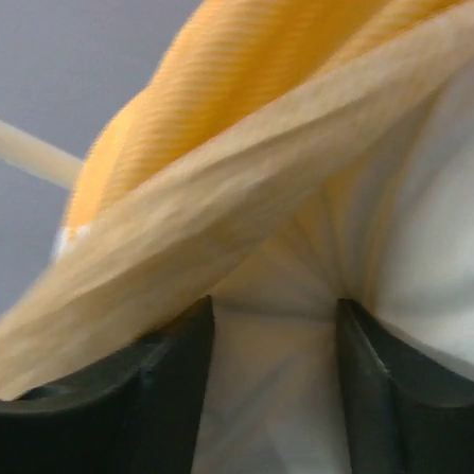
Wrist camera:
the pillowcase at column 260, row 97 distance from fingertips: 7 cm
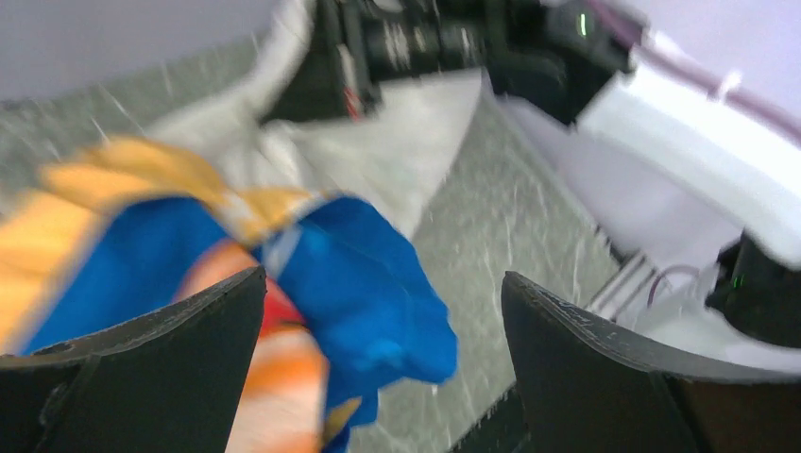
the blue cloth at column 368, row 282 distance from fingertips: 13 cm
